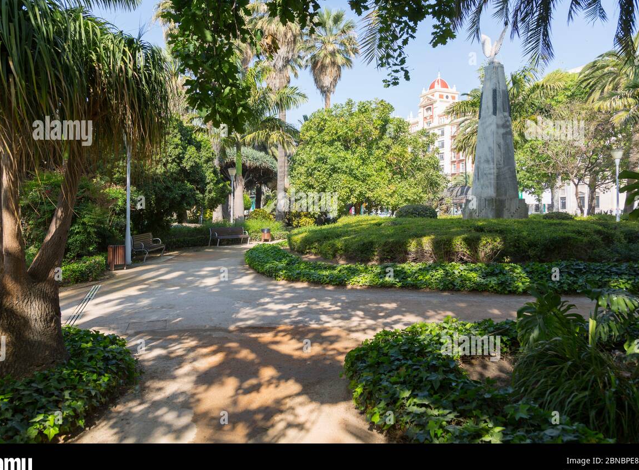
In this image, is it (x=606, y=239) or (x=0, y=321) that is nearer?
(x=0, y=321)

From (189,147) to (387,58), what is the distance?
1415 cm

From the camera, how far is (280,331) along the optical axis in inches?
242

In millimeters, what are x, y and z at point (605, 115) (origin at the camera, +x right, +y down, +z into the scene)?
(17043, -7159, 26288)

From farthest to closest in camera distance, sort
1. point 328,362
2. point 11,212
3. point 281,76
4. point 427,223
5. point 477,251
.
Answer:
point 281,76, point 427,223, point 477,251, point 328,362, point 11,212

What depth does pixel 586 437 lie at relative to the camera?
8.67 ft

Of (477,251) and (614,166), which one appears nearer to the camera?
(477,251)

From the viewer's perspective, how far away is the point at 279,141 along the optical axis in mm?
23157

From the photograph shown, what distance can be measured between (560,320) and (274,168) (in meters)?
34.3

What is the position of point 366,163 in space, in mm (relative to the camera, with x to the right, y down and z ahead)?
(2471, -3806, 23008)

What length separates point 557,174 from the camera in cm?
3130

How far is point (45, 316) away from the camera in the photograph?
434 centimetres

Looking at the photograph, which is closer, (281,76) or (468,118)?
(281,76)

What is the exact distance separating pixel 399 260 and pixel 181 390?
301 inches

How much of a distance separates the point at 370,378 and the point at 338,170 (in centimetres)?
1949

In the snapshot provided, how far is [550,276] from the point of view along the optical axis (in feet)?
28.4

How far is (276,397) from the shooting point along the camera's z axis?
4.02 metres

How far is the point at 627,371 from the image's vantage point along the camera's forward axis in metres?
3.83

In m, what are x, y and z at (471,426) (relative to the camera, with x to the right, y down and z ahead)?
(0.96, 1.21, 2.80)

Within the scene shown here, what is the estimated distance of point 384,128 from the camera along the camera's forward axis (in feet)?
81.5

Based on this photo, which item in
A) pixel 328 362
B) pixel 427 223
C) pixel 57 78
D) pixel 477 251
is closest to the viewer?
pixel 57 78

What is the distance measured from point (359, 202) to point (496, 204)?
34.6 feet
